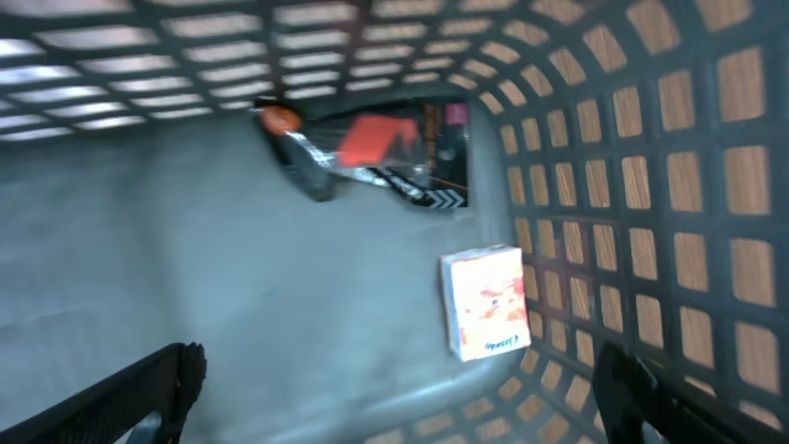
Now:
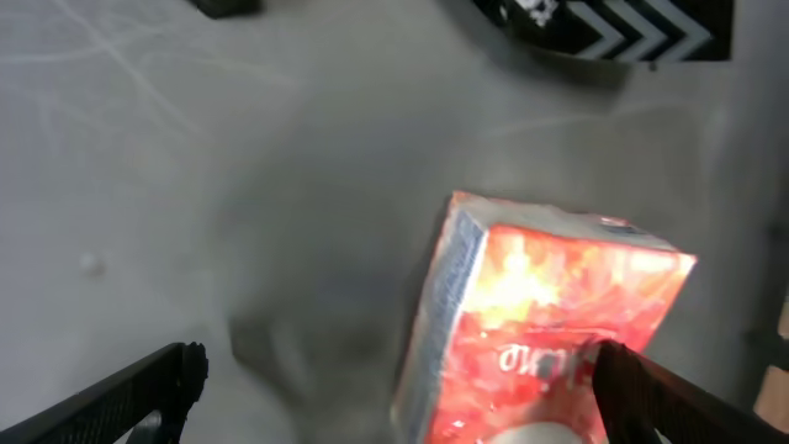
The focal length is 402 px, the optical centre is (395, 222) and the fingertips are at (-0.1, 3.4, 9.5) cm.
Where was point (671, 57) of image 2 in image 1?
[455, 206]
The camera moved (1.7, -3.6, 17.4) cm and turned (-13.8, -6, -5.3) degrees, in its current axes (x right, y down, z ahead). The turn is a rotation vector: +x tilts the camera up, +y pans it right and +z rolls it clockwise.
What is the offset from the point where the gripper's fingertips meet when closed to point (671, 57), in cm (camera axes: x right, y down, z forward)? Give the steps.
Same point in image 1: (455, 206)
Lens distortion: small
Without the rotation = (455, 206) rotated by (13.8, 6, 5.3) degrees = (508, 113)
Disparity in x = 508 - 671 = -163 px
Pixels from centre = 508 - 395 = 113 px
Depth = (focal length * move right - pixels from centre * move ahead) / disparity = (402 * 1.7 - 113 * 17.4) / (-163) = (683.4 - 1966.2) / (-163) = -1282.8 / (-163) = 7.9 cm
Right of the camera = (x - centre x) * depth / focal length = (671 - 395) * 7.9 / 402 = 5.4 cm
Down from the camera = (y - centre y) * depth / focal length = (57 - 222) * 7.9 / 402 = -3.2 cm
From the fingertips = (right, down, depth) - fingertips = (5.4, -3.2, 7.9) - (-0.1, 3.4, 9.5) = (5.5, -6.6, -1.6) cm
Between the fingers? no
